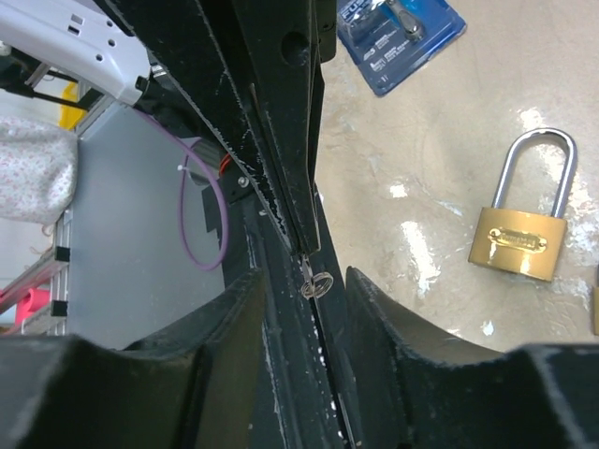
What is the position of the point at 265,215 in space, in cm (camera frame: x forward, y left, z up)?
(43.4, 4.9, 1.7)

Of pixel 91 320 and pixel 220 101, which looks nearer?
pixel 220 101

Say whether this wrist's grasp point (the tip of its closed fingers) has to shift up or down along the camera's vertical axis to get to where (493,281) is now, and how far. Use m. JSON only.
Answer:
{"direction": "down", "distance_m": 0.021}

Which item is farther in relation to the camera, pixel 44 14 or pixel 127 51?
pixel 127 51

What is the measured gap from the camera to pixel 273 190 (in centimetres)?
13.0

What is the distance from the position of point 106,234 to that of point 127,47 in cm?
40.1

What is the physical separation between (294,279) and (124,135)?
1.668 ft

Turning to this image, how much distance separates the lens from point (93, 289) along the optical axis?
2.080ft

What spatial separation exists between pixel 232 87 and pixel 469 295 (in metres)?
0.26

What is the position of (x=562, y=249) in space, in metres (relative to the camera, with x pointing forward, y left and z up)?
(0.261, -0.183, -0.014)

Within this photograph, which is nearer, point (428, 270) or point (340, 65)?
point (428, 270)

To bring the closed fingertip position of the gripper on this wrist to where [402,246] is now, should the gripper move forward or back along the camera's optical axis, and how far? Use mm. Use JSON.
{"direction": "forward", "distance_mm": 183}

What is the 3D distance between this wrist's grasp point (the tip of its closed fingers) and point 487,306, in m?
0.20

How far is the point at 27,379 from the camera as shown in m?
0.03

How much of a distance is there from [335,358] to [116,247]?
0.45m

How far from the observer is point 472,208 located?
30.4 cm

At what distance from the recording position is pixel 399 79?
37.2 centimetres

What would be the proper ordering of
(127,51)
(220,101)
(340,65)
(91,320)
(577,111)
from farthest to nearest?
1. (91,320)
2. (340,65)
3. (127,51)
4. (577,111)
5. (220,101)

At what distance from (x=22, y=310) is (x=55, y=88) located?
96.10 inches

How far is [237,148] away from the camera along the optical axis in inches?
4.66

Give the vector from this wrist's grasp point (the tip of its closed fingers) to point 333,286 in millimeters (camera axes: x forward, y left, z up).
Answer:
(215, -28, -38)

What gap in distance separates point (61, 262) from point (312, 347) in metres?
0.59

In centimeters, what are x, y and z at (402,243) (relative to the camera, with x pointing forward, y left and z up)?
(33.2, -8.7, -1.2)

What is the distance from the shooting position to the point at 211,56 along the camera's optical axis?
9.9 centimetres

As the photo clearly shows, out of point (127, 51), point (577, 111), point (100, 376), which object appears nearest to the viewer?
point (100, 376)

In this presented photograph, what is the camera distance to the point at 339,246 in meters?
0.37

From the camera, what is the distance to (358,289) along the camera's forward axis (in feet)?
0.38
